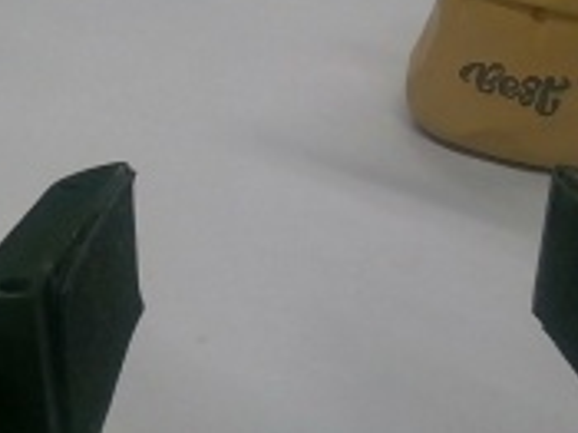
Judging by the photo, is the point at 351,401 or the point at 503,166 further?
the point at 503,166

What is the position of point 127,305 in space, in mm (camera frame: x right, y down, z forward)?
(-21, 12, 95)

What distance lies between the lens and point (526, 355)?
7.48 inches

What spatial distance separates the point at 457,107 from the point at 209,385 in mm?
125

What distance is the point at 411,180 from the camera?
0.245 m

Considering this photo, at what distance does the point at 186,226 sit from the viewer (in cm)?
22.7

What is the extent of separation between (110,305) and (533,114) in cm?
17.9

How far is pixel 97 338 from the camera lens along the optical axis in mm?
83

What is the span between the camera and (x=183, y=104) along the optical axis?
28.2 centimetres

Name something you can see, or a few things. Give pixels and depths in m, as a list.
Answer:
- pot [549, 24]: 0.211 m

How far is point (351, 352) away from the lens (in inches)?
7.49

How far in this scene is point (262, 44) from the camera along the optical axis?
31.9 cm

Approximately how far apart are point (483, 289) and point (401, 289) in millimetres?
24

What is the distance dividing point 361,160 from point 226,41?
0.349 ft

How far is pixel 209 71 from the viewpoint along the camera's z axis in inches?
11.89

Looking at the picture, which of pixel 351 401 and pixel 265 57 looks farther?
pixel 265 57

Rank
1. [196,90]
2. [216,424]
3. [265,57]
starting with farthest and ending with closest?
1. [265,57]
2. [196,90]
3. [216,424]

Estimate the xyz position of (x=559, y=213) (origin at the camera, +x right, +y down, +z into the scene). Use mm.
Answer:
(36, 0, 97)
